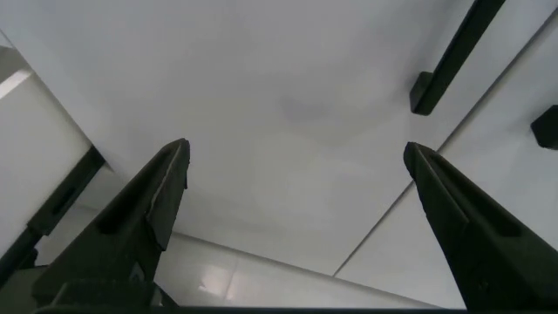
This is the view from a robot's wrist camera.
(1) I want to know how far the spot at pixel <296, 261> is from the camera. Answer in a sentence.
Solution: The camera depth at the spot at pixel <296, 261> is 462 mm.
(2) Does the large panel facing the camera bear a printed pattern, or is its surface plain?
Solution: Its surface is plain.
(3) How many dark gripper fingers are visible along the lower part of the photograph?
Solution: Two.
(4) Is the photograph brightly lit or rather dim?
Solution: Rather dim.
